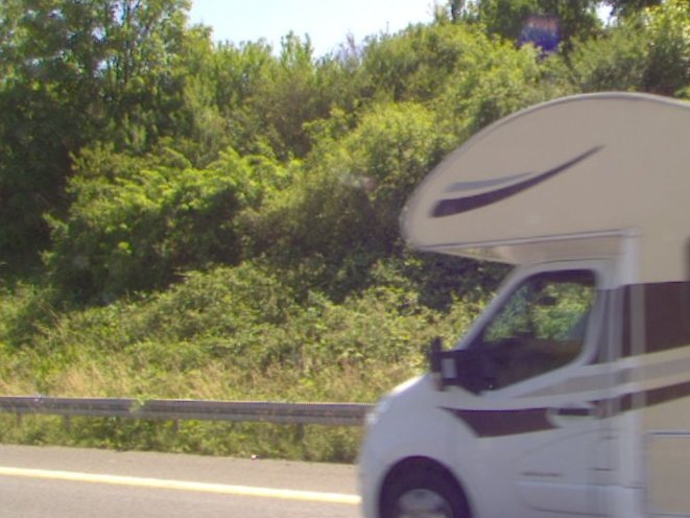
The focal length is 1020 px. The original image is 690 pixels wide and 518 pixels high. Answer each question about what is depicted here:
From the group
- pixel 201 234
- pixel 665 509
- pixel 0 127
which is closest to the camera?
pixel 665 509

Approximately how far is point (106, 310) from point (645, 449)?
1949cm

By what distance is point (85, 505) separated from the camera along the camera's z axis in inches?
409

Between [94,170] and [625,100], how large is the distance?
974 inches

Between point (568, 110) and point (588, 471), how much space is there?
2202mm

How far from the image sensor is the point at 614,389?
6.27m

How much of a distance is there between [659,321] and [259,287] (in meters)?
16.7

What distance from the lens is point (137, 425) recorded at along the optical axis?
17.6 m

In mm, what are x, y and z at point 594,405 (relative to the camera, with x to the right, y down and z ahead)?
(1586, 892, 6345)

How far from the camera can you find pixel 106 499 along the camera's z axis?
35.6 ft

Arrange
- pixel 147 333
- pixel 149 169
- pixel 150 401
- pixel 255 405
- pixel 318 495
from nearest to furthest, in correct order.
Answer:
pixel 318 495 < pixel 255 405 < pixel 150 401 < pixel 147 333 < pixel 149 169

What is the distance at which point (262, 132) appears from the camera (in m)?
30.2

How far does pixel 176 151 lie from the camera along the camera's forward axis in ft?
97.0

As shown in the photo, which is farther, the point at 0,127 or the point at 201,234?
the point at 0,127

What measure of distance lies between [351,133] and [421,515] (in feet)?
67.0

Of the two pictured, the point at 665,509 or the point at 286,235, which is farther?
the point at 286,235

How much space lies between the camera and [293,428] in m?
16.0

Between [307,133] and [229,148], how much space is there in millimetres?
2835

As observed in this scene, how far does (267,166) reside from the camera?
25.8 metres

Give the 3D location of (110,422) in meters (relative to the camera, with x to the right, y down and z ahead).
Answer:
(-3.97, 2.70, 17.82)

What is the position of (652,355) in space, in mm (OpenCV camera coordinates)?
(1905, 570, 6167)

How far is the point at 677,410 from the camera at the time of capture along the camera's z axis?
233 inches

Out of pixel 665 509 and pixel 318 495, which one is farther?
pixel 318 495
